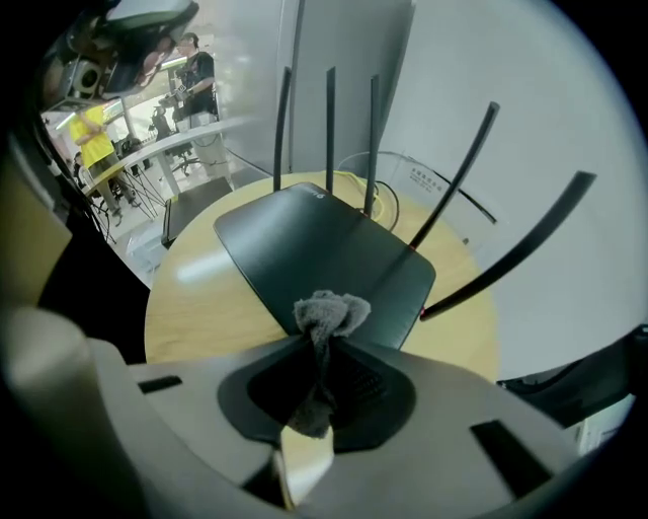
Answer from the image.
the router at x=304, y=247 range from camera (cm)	16.4
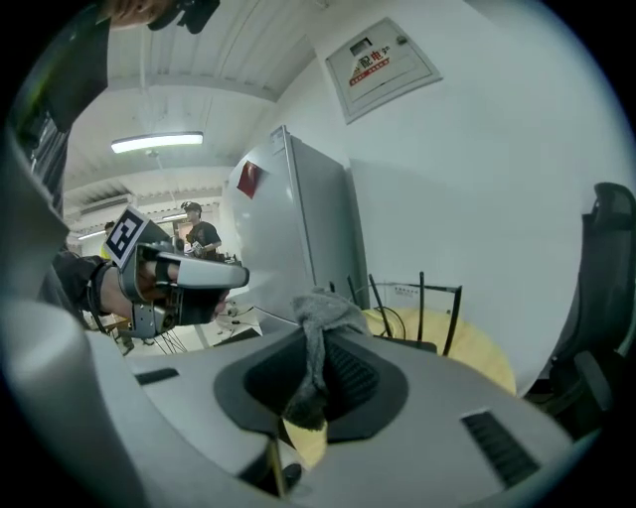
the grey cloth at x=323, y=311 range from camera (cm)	10.1
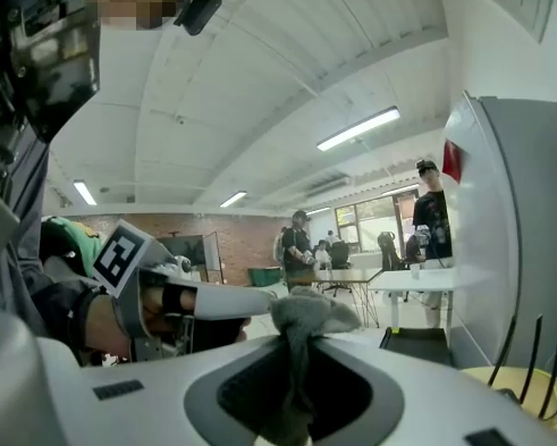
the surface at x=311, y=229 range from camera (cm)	460.0
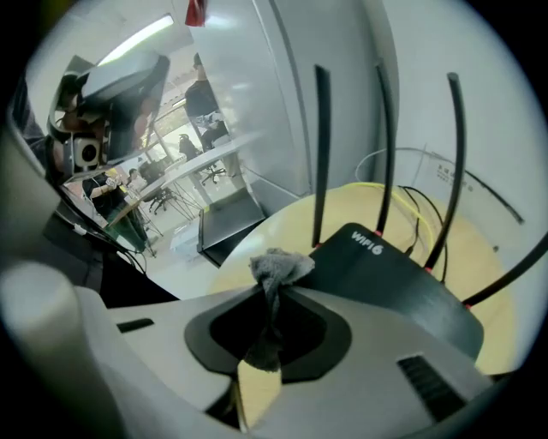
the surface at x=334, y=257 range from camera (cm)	13.7
